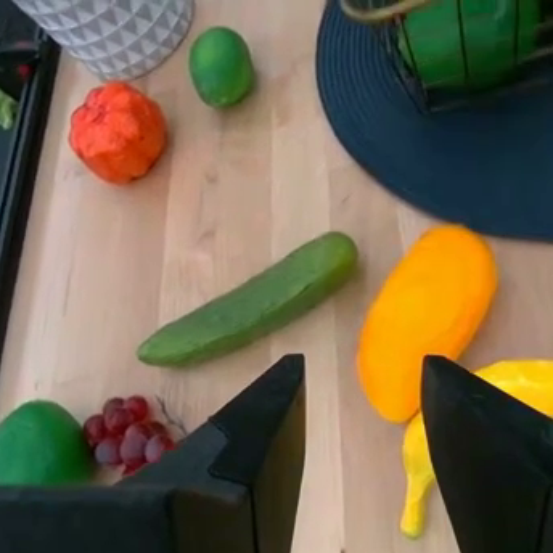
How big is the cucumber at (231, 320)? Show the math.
Real span ≈ 15.0 cm
Edges: (157, 364), (355, 249)
Span in the image = √((355 − 157)² + (364 − 249)²) = 229 px
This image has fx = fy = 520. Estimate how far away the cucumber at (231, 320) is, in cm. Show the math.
Distance = focal length × real span / span in the image = 520 × 15.0 / 229 = 34.1 cm
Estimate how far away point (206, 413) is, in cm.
35.2
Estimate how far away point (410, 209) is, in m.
0.349
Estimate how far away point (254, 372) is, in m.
0.350
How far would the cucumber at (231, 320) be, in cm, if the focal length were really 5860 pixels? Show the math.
Distance = focal length × real span / span in the image = 5860 × 15.0 / 229 = 383.8 cm
